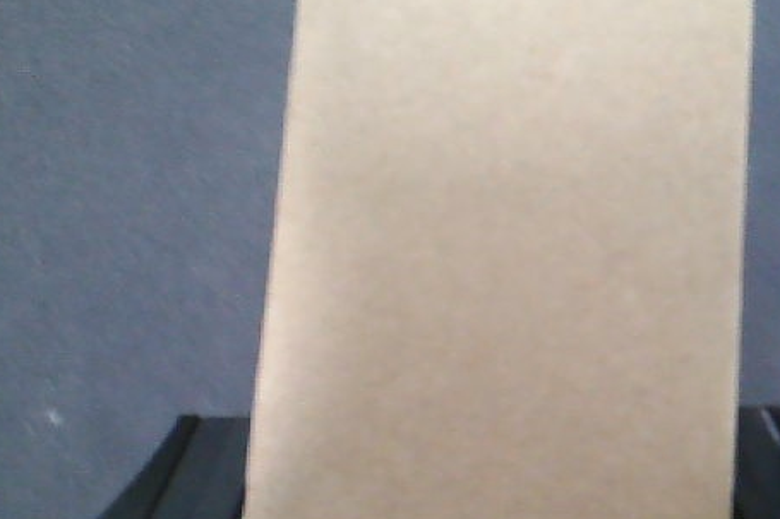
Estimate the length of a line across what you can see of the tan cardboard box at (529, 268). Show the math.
Real size ≈ 5.1 cm
Edge pixels: (272, 257), (739, 277)
Apparent size = sqrt((739 - 272)^2 + (277 - 257)^2) = 467 px
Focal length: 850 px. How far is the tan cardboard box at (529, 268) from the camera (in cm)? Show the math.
Depth = focal length * real size / apparent size = 850 * 5.1 / 467 = 9.3 cm
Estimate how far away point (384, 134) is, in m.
0.092
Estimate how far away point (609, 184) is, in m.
0.090
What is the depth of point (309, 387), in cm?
8.9
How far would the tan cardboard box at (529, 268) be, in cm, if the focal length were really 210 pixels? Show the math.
Depth = focal length * real size / apparent size = 210 * 5.1 / 467 = 2.3 cm
